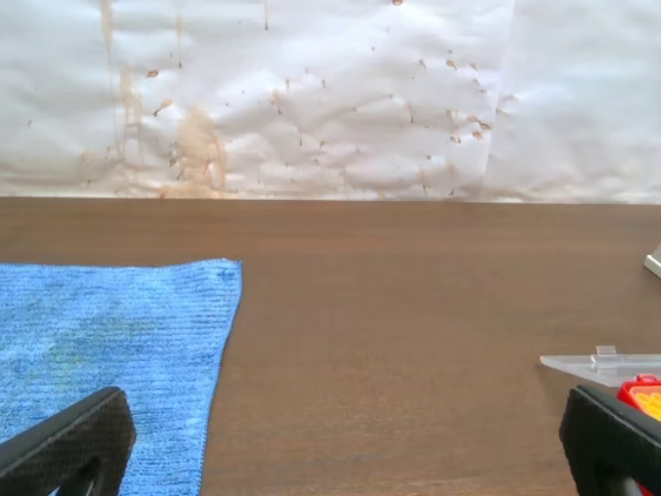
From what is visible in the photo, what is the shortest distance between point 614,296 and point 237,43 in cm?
49.7

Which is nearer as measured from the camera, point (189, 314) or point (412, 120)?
point (189, 314)

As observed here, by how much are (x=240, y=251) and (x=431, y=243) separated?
219 mm

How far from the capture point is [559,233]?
0.557 meters

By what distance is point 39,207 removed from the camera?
0.558m

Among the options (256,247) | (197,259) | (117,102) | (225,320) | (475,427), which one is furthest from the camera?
(117,102)

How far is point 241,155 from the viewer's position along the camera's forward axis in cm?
58.4

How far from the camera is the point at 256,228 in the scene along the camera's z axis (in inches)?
21.14

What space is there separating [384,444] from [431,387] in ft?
0.209

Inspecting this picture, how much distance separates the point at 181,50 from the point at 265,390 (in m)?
0.414

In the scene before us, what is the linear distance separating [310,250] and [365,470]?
0.878ft

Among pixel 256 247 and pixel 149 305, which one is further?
pixel 256 247

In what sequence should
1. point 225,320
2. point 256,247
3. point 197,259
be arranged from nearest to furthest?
point 225,320 → point 197,259 → point 256,247

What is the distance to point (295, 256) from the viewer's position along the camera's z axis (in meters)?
0.482

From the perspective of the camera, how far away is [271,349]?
0.354 m

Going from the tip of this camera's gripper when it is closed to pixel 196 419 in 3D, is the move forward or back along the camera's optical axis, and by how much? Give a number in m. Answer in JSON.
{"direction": "forward", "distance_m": 0.190}

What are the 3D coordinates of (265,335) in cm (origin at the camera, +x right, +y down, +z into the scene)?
(-5.4, 7.2, 36.8)

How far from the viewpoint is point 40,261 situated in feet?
1.470

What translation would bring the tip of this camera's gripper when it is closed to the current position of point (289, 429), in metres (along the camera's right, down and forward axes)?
(-0.028, 0.081, 0.192)

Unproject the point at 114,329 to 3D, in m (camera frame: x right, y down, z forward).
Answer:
(-0.173, 0.066, 0.359)

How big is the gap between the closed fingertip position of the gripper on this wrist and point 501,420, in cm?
25.1

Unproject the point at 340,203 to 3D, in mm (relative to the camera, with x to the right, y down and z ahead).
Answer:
(14, -61, 608)

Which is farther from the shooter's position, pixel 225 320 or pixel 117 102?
pixel 117 102

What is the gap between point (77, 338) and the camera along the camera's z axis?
0.347 meters

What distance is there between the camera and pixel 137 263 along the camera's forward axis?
45.4 centimetres

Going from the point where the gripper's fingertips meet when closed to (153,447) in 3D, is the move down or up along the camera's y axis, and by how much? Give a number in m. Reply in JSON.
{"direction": "down", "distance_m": 0.084}

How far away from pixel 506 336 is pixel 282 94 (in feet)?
1.251
